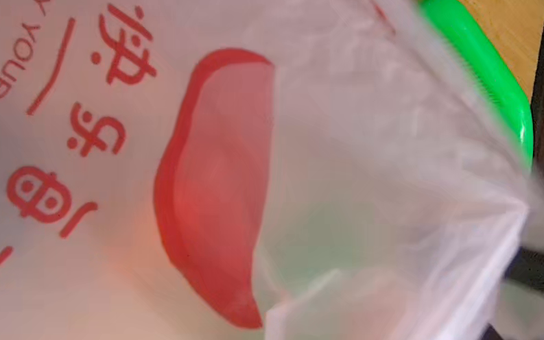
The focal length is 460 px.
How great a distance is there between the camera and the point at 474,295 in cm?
7.8

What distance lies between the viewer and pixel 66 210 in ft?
0.67

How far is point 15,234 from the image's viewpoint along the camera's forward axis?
19.5 cm

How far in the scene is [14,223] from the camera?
0.642 ft
